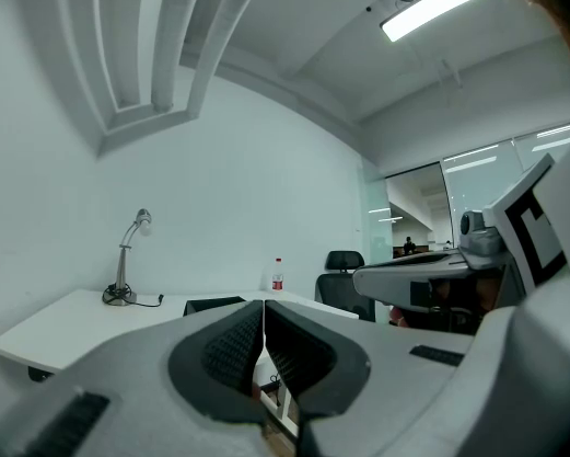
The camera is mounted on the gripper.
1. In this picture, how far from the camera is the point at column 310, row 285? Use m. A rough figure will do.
The depth is 1.3 m.
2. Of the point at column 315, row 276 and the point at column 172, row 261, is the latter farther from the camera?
nope
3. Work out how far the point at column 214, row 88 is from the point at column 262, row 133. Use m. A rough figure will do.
Just about 0.5 m.
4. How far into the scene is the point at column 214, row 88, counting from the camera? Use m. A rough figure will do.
Roughly 1.0 m from the viewpoint.
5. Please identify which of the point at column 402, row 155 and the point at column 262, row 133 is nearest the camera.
The point at column 262, row 133 is the nearer one.
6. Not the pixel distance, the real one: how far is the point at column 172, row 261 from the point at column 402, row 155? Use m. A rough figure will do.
It's about 3.3 m.
